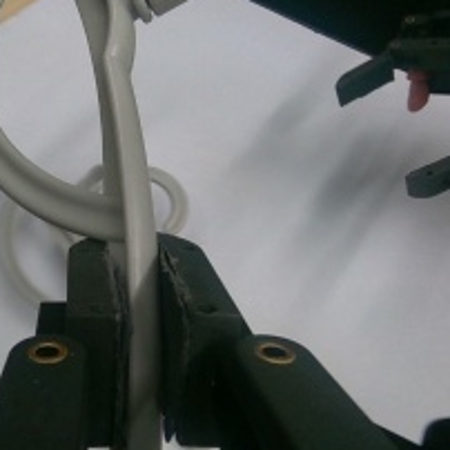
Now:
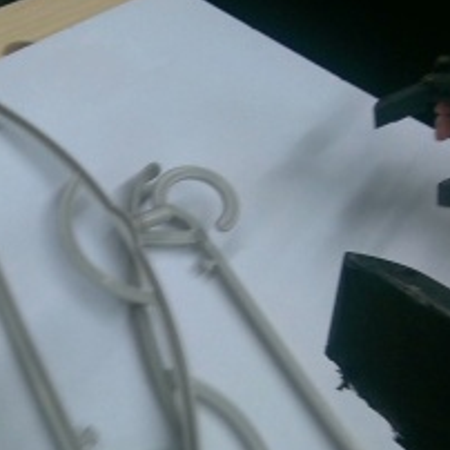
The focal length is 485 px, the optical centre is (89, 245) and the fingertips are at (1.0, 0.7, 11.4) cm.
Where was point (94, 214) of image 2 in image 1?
[39, 229]
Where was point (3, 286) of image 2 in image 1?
out of view
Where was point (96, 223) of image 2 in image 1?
[41, 239]
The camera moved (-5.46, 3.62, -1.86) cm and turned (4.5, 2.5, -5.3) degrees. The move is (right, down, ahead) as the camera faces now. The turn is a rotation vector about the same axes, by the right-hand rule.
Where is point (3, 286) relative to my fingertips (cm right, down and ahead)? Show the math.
In image 1: out of view, so can't triangulate
Estimated depth ≈ 32.8 cm
Right of the camera = (x − centre x) × depth / focal length = (3 − 89) × 32.8 / 485 = -5.8 cm
Down from the camera = (y − centre y) × depth / focal length = (286 − 245) × 32.8 / 485 = 2.8 cm
Offset = (right, down, depth) − fingertips = (-5.8, 2.8, 32.8) − (1.0, 0.7, 11.4) = (-6.8, 2.1, 21.4) cm
Would closing now pinch that exact spot? no
